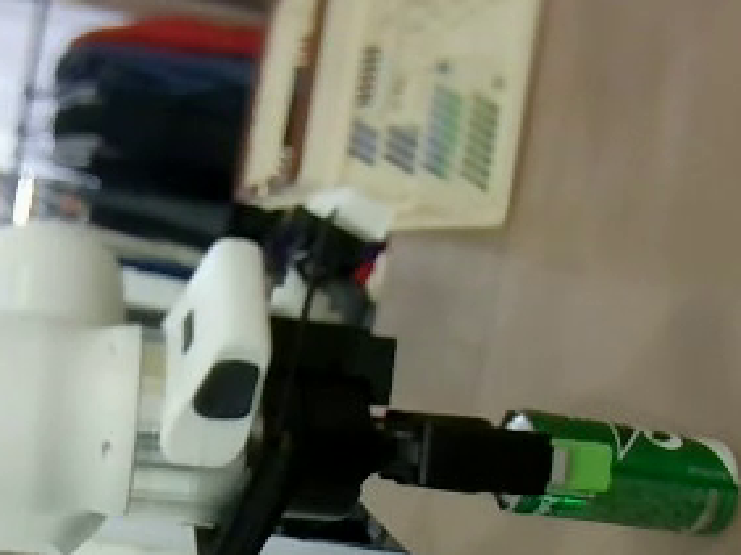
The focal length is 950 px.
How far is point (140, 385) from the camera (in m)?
0.379
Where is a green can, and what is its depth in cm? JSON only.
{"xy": [621, 474], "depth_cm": 43.3}
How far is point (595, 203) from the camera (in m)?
0.659
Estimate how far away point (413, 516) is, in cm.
95.4
